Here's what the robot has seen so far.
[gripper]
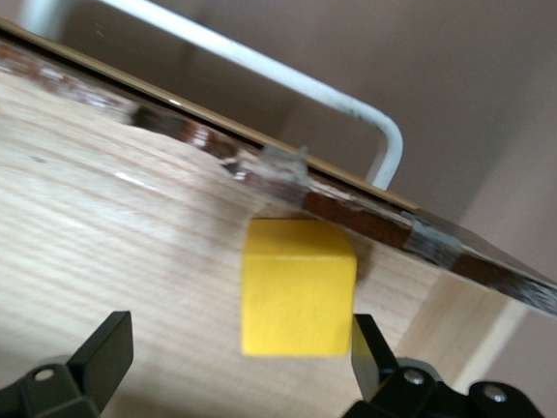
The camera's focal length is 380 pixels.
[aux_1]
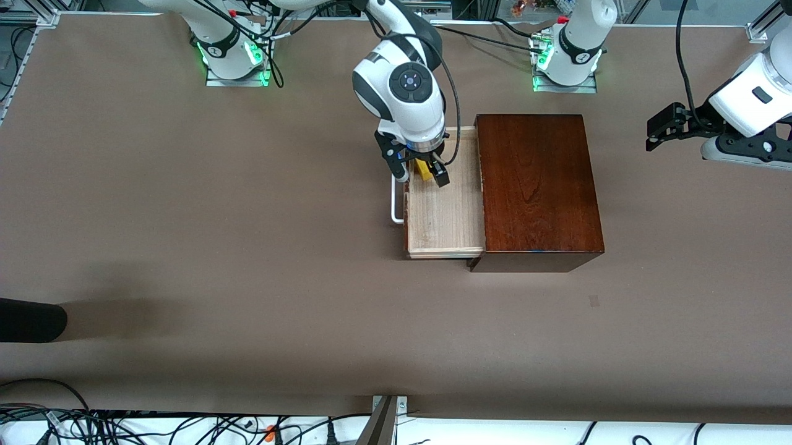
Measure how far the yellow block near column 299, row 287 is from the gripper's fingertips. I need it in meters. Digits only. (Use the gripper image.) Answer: 0.030
